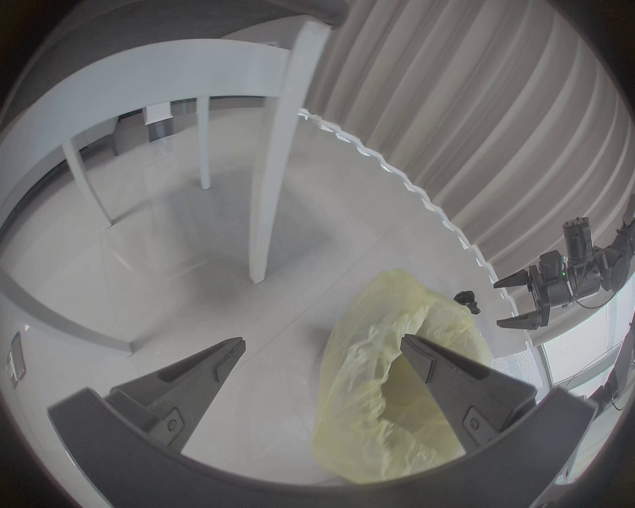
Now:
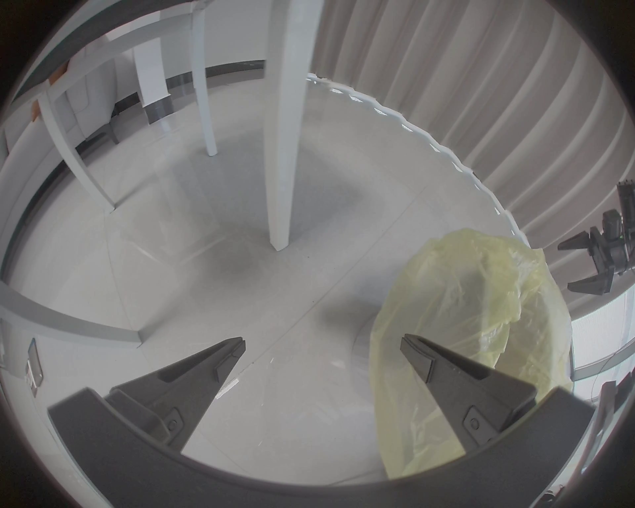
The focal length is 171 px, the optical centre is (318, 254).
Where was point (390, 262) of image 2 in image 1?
[351, 297]
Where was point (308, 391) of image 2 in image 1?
[274, 402]
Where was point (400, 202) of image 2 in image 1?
[366, 243]
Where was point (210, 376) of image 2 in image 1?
on the gripper
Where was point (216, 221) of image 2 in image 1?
[204, 252]
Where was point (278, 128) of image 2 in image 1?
[259, 204]
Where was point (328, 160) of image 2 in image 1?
[306, 203]
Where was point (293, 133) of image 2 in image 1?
[270, 207]
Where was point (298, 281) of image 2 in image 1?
[270, 310]
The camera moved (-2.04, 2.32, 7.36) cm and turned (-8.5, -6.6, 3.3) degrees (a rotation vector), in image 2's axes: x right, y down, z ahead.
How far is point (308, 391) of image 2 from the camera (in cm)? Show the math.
Match in image 1: (274, 402)
Lens distortion: too large to triangulate
Depth ≈ 24.0 cm
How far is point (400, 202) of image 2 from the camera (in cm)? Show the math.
Match in image 1: (366, 243)
Lens distortion: too large to triangulate
Depth ≈ 49.5 cm
